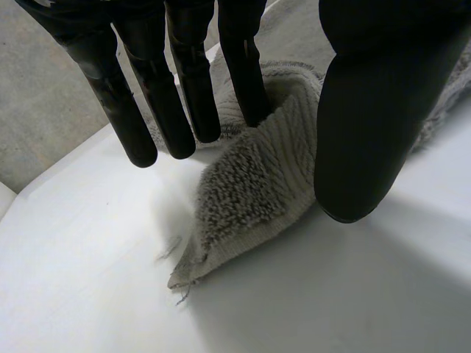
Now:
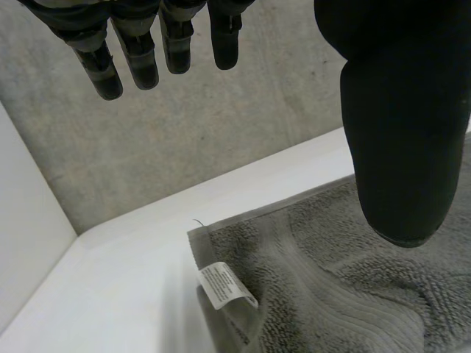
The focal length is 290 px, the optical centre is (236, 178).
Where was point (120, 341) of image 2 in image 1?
[76, 229]
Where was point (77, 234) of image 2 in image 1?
[16, 193]
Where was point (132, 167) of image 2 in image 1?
[51, 104]
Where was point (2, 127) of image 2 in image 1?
out of view
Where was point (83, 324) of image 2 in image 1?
[37, 239]
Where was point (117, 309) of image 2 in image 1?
[68, 213]
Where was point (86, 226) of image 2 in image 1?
[23, 182]
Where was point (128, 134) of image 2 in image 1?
[30, 66]
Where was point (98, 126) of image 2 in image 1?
out of view
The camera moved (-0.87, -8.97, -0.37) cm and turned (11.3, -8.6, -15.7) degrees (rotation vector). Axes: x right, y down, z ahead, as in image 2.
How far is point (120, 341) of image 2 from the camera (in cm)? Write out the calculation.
In image 1: (76, 229)
Lens distortion: small
Corrected for the turn = (76, 229) rotated by (-11.3, 8.6, 15.7) degrees = (109, 245)
Shift in y = 245 - 341 = -96 px
Pixels from centre = 245 - 178 = 67 px
Depth = (focal length · move down - pixels from centre · move ahead) / shift = (290 · (-8.97) - 67 · (-0.37)) / (-96) = (-2601.3 - (-24.79)) / (-96) = -2576.51 / (-96) = 26.8 cm
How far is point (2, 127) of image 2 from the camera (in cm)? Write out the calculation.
In image 1: out of view, so can't triangulate
Estimated depth ≈ 55.9 cm
